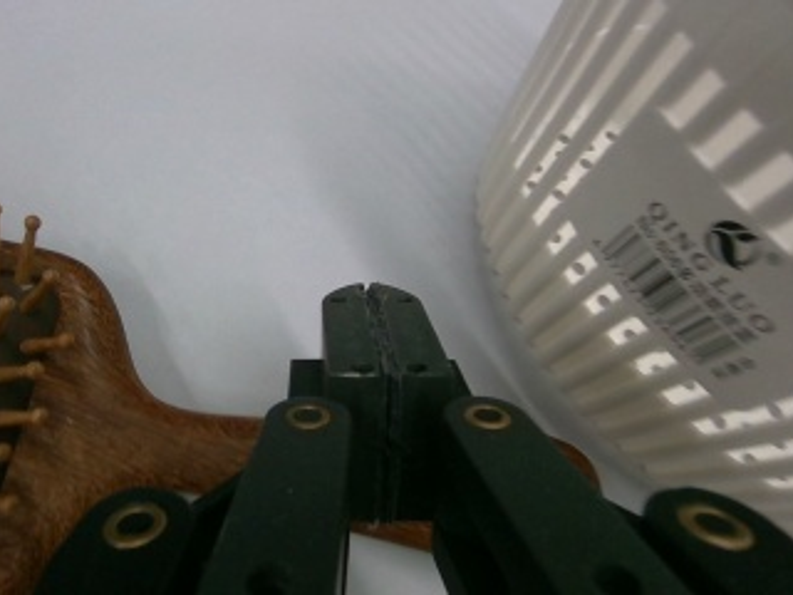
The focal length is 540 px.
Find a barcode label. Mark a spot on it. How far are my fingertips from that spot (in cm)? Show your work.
Where the fingertips would meet: at (363, 328), depth ≈ 11.2 cm
Barcode label: at (692, 328), depth ≈ 9.4 cm
Ahead = object depth − fingertip depth = 9.4 − 11.2 = -1.8 cm
Right of the fingertips ≈ 5.6 cm
Down from the fingertips ≈ -0.1 cm
Straight-line distance = √(ahead² + right² + down²) = √((-1.8)² + 5.6² + (-0.1)²) = 5.9 cm
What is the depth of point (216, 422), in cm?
9.7
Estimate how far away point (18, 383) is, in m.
0.110
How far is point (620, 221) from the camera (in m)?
0.099
